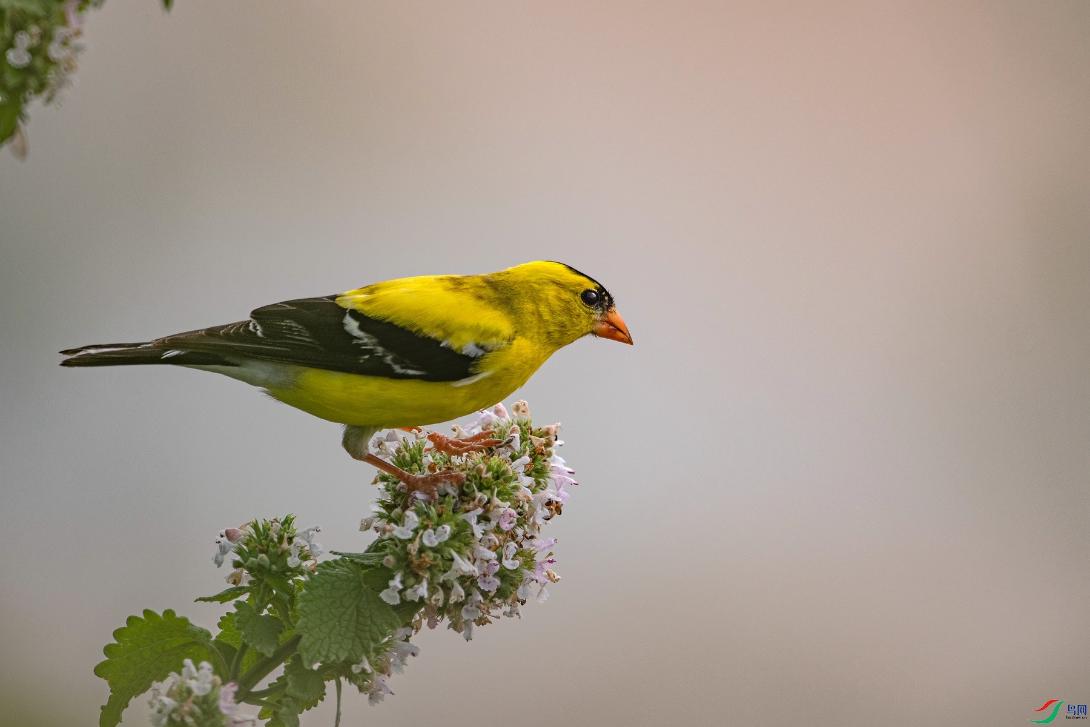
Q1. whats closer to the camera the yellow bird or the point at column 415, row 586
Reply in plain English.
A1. The point at column 415, row 586 is the nearer one.

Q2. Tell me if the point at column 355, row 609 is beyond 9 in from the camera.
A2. No.

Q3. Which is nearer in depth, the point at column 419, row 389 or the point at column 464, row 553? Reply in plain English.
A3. The point at column 464, row 553 is the nearer one.

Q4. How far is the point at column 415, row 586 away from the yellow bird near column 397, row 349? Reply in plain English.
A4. It's about 2.3 in.

